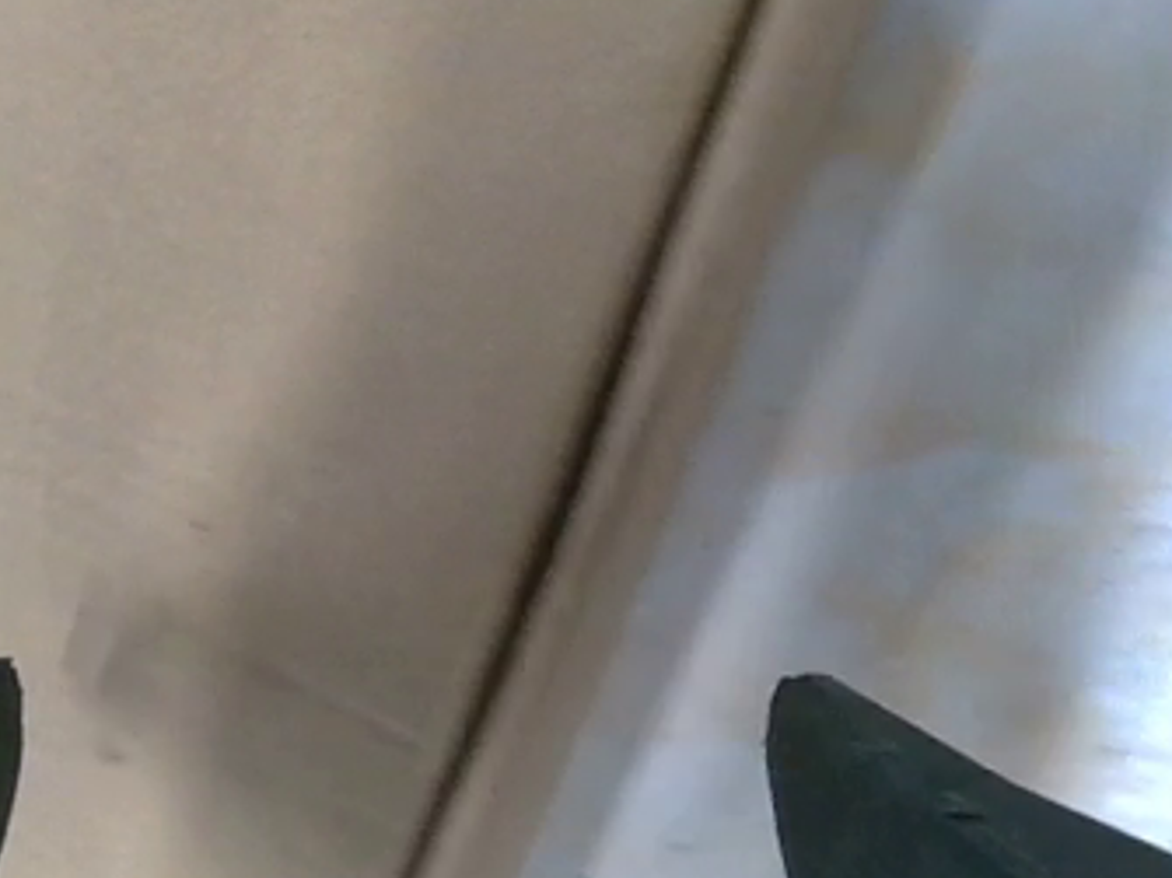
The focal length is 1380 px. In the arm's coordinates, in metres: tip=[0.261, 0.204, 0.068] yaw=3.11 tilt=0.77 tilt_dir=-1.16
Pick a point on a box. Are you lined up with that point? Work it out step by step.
Box: at (120, 187)
Where the gripper would land, going straight down: (378, 714)
Offset right in the picture ≈ -0.027 m
Offset up in the picture ≈ 0.056 m
Picture right, in the arm's axes = (cos(yaw), sin(yaw)) = (cos(3.11), sin(3.11)) = (-1.000, 0.032)
Picture up, in the arm's axes = (-sin(yaw), cos(yaw)) = (-0.032, -1.000)
Move = offset right * picture right + offset up * picture up = -0.027 * (-1.000, 0.032) + 0.056 * (-0.032, -1.000) = (0.025, -0.057) m
Goal = tip + move = (0.261, 0.204) + (0.025, -0.057) = (0.286, 0.147) m
Distance to move = sqrt(0.025^2 + (-0.057)^2) = 0.062 m
Lined up (within 0.02 m)? 0.062 >= 0.02, so no
